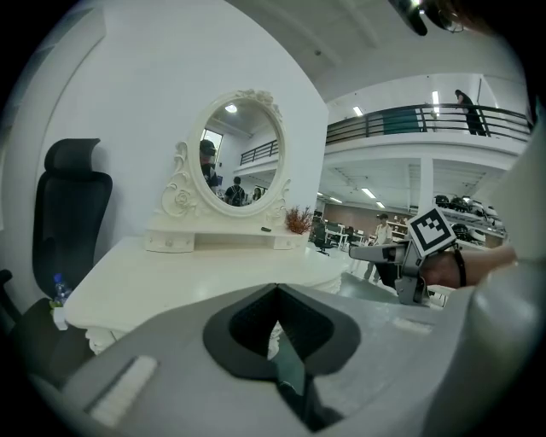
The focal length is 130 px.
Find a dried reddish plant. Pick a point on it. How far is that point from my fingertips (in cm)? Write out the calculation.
Where the fingertips would meet: at (282, 278), depth ≈ 11.0 cm
Dried reddish plant: at (299, 220), depth ≈ 82.5 cm
Forward = object depth - fingertip depth = 82.5 - 11.0 = 71.5 cm
Right of the fingertips ≈ 15.3 cm
Down from the fingertips ≈ -4.7 cm
Straight-line distance = √(forward² + right² + down²) = √(71.5² + 15.3² + (-4.7)²) = 73.3 cm
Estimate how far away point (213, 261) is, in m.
0.408
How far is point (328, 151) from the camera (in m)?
2.899
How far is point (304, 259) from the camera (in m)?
0.627
